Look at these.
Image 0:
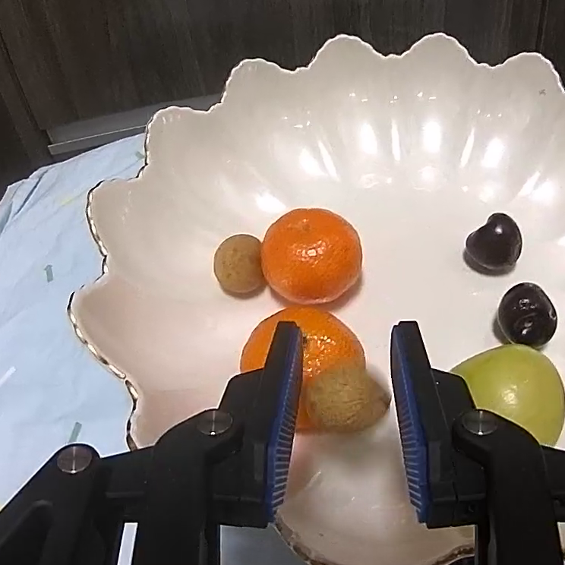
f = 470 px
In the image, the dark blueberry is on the right.
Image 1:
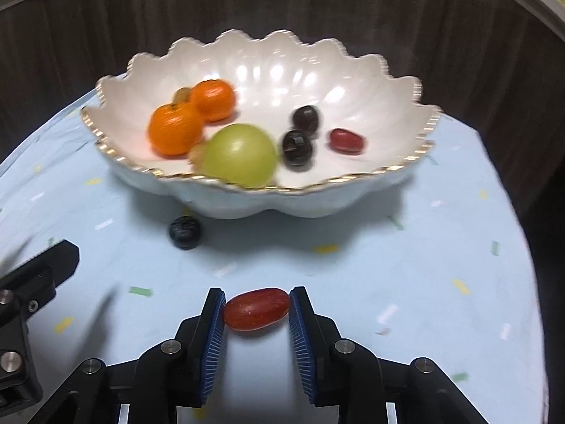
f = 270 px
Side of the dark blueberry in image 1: left.
